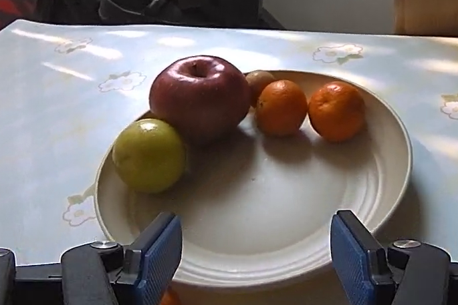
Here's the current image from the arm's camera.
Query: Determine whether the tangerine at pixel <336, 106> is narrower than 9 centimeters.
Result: yes
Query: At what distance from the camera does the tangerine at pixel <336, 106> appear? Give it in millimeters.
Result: The tangerine at pixel <336, 106> lies at roughly 323 millimeters from the camera.
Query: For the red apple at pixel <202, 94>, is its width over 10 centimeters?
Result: no
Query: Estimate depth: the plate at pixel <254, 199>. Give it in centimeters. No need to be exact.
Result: In camera coordinates, the plate at pixel <254, 199> has a depth of 31 centimeters.
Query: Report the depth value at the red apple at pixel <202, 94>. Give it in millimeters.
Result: From where the picture was taken, the red apple at pixel <202, 94> is about 324 millimeters away.
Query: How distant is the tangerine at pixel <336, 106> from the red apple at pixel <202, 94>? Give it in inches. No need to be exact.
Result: The vector from the red apple at pixel <202, 94> to the tangerine at pixel <336, 106> has a length of 3 inches.
